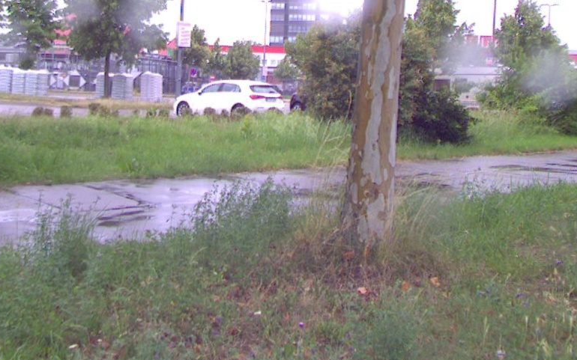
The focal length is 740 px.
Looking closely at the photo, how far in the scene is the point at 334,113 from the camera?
18.2 meters

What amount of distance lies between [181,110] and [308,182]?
1611 cm

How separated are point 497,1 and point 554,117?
121 feet

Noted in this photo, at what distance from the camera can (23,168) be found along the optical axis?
1056 centimetres

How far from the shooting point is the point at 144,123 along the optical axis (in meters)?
16.0

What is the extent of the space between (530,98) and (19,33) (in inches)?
1740

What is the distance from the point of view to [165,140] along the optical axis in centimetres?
1471

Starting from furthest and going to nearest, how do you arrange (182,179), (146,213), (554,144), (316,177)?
(554,144), (182,179), (146,213), (316,177)

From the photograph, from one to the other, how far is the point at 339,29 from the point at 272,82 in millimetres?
6964

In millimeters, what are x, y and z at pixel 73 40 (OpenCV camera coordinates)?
(-10468, -6526, 35010)

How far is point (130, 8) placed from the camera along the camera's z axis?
35.6m

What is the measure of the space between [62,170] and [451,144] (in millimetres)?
10436

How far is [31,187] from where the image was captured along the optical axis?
9.31 metres

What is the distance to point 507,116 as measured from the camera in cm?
2199

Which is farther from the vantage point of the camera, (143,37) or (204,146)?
(143,37)

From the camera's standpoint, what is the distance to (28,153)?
41.2 feet

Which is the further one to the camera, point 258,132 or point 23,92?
point 23,92

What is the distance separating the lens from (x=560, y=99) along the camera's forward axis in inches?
939

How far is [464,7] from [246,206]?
28547 mm

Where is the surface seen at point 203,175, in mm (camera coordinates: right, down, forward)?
(-1374, -76, 11830)

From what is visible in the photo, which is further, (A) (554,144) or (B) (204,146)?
(A) (554,144)

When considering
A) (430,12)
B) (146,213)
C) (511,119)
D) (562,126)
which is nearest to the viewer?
(146,213)

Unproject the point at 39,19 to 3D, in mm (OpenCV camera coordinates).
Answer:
(-19044, -11722, 54421)
